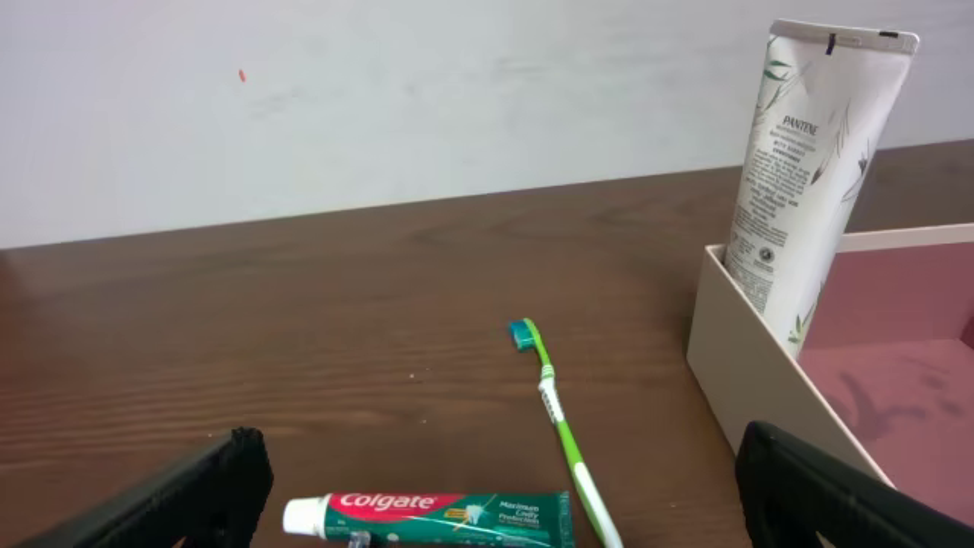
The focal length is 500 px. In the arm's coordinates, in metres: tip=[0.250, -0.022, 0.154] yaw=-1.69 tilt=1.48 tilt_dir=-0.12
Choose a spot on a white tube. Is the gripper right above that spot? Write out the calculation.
White tube: at (837, 67)
Spot straight below the gripper: below the image
Error right in the image: about 0.150 m
Error up in the image: about 0.160 m
Image right, in the arm's axes = (cos(yaw), sin(yaw)) = (cos(-1.69), sin(-1.69)) = (-0.119, -0.993)
Image up, in the arm's axes = (-sin(yaw), cos(yaw)) = (0.993, -0.119)
Move = error right * image right + error up * image up = 0.150 * (-0.119, -0.993) + 0.160 * (0.993, -0.119) = (0.141, -0.168) m
Target = tip + move = (0.250, -0.022) + (0.141, -0.168) = (0.391, -0.190) m
Length of the move = sqrt(0.141^2 + (-0.168)^2) = 0.219 m
Lined up (within 0.02 m)? 0.219 >= 0.02, so no
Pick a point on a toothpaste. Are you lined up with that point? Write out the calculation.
Toothpaste: at (495, 518)
Spot straight below the gripper: below the image
Error right in the image: about -0.007 m
Error up in the image: about 0.082 m
Image right, in the arm's axes = (cos(yaw), sin(yaw)) = (cos(-1.69), sin(-1.69)) = (-0.119, -0.993)
Image up, in the arm's axes = (-sin(yaw), cos(yaw)) = (0.993, -0.119)
Move = error right * image right + error up * image up = -0.007 * (-0.119, -0.993) + 0.082 * (0.993, -0.119) = (0.082, -0.003) m
Target = tip + move = (0.250, -0.022) + (0.082, -0.003) = (0.332, -0.025) m
Length of the move = sqrt(0.082^2 + (-0.003)^2) = 0.082 m
Lined up (within 0.02 m)? 0.082 >= 0.02, so no
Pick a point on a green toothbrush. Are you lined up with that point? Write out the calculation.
Green toothbrush: at (525, 334)
Spot straight below the gripper: below the image
Error right in the image: about 0.016 m
Error up in the image: about 0.234 m
Image right, in the arm's axes = (cos(yaw), sin(yaw)) = (cos(-1.69), sin(-1.69)) = (-0.119, -0.993)
Image up, in the arm's axes = (-sin(yaw), cos(yaw)) = (0.993, -0.119)
Move = error right * image right + error up * image up = 0.016 * (-0.119, -0.993) + 0.234 * (0.993, -0.119) = (0.230, -0.044) m
Target = tip + move = (0.250, -0.022) + (0.230, -0.044) = (0.480, -0.066) m
Length of the move = sqrt(0.230^2 + (-0.044)^2) = 0.234 m
Lined up (within 0.02 m)? 0.234 >= 0.02, so no
